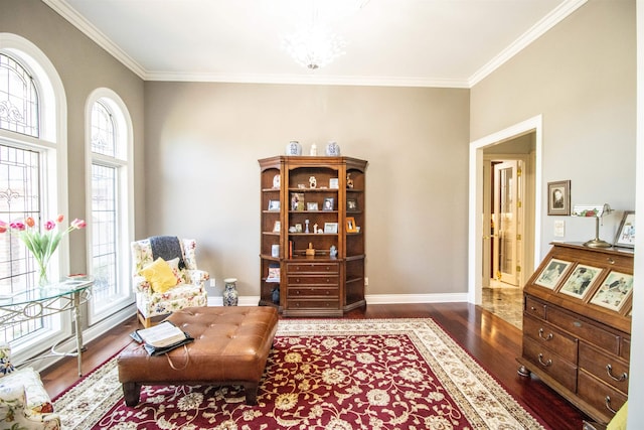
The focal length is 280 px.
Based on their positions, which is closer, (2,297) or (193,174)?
(2,297)

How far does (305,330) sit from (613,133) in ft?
11.0

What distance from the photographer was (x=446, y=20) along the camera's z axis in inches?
114

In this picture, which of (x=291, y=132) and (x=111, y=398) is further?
(x=291, y=132)

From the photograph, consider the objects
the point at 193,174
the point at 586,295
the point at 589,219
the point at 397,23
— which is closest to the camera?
the point at 586,295

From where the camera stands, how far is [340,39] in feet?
10.4

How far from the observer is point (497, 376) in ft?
7.93

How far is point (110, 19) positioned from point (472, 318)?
214 inches

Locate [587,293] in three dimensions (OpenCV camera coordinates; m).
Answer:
(1.81, 0.54, 1.92)

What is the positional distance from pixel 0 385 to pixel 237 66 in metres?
3.81

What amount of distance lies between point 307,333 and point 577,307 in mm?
2408

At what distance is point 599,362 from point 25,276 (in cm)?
449

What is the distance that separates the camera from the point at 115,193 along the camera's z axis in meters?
3.72

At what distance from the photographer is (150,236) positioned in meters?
4.14

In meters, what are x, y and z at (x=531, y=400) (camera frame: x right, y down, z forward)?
(1.56, 1.38, 2.10)

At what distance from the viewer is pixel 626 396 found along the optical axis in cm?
160

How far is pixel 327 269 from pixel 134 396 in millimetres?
2330

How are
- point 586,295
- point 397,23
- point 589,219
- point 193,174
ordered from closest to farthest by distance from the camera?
point 586,295 → point 589,219 → point 397,23 → point 193,174

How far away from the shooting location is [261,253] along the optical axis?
13.6 ft

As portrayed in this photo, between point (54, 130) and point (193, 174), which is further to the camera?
point (193, 174)

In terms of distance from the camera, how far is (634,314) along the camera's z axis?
0.94 metres

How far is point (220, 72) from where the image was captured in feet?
13.2

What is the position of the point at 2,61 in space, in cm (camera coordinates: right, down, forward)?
(-267, -128, 236)
